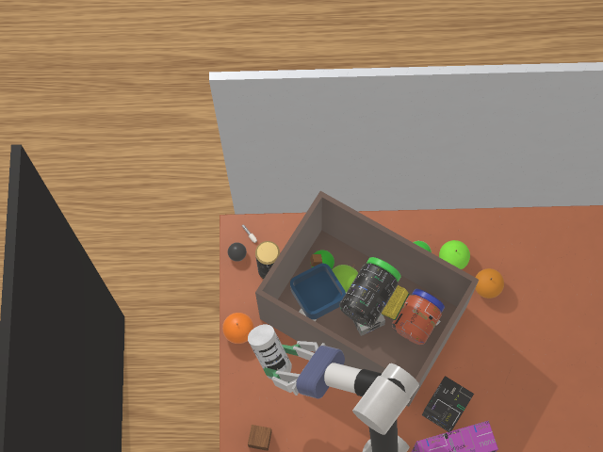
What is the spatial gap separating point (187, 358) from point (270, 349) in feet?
4.120

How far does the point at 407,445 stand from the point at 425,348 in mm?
256

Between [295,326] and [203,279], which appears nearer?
[295,326]

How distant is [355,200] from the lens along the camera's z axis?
11.234 ft

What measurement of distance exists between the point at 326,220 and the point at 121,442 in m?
1.221

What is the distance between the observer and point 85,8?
3.987m

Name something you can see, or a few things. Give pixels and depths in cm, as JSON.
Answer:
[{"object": "jar", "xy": [418, 316], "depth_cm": 257.2}]

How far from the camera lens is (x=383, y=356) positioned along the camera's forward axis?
263.3 centimetres

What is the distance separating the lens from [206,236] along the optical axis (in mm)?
3722

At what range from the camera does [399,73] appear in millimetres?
2668

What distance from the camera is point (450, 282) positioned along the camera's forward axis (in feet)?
8.335

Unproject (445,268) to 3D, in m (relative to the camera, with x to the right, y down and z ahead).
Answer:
(0.298, 0.089, 2.486)

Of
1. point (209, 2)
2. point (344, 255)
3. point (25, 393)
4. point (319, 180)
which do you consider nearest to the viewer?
point (25, 393)

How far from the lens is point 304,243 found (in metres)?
2.622

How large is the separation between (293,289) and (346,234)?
0.586ft

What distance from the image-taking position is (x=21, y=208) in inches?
92.54

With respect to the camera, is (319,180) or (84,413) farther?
(319,180)

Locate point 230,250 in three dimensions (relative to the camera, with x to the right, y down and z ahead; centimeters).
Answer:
(-15.9, 5.4, 268.1)
